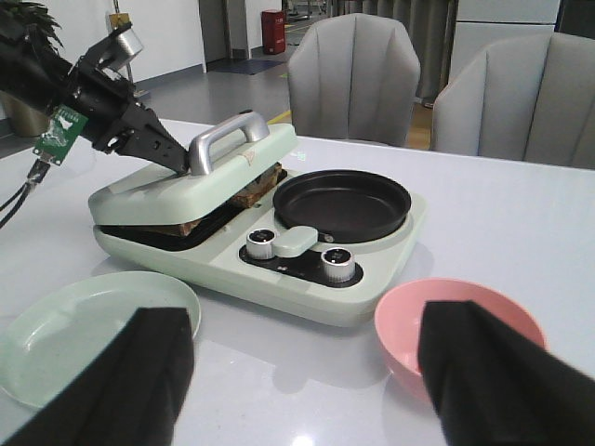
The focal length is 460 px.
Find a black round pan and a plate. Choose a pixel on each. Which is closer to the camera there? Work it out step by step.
Black round pan: at (354, 206), depth ~ 57.4 cm
Plate: at (60, 334), depth ~ 45.9 cm
Depths: 45.9 < 57.4
Closer to the camera: plate
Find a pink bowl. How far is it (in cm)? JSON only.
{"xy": [400, 308], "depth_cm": 41.7}
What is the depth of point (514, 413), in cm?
7.2
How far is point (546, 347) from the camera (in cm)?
35.5
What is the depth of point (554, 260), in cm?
55.8
